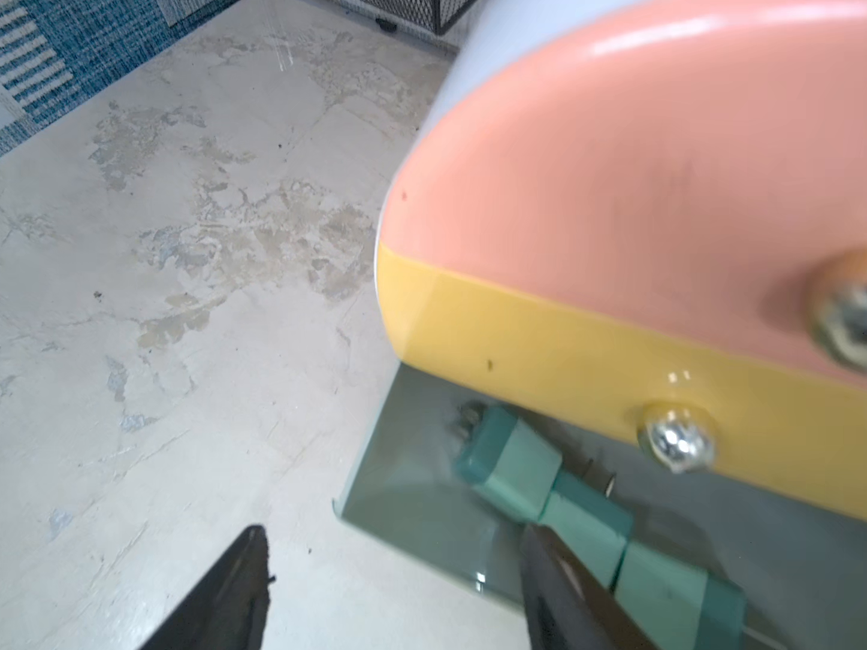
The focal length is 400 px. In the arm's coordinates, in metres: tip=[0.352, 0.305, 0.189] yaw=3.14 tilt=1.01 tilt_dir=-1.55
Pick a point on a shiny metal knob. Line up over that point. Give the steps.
Shiny metal knob: at (676, 428)
Going straight down, the gripper lands at: (411, 573)
Gap right in the image ≈ 0.090 m
Gap up in the image ≈ 0.036 m
Image right, in the arm's axes = (cos(yaw), sin(yaw)) = (cos(3.14), sin(3.14)) = (-1.000, 0.002)
Image up, in the arm's axes = (-sin(yaw), cos(yaw)) = (-0.002, -1.000)
Move = gap right × image right + gap up × image up = 0.090 × (-1.000, 0.002) + 0.036 × (-0.002, -1.000) = (-0.090, -0.036) m
Goal = tip + move = (0.352, 0.305) + (-0.090, -0.036) = (0.262, 0.269) m
Distance to move = √((-0.090)² + (-0.036)²) = 0.097 m
Lined up to begin with (within 0.02 m)? 0.097 ≥ 0.02, so no
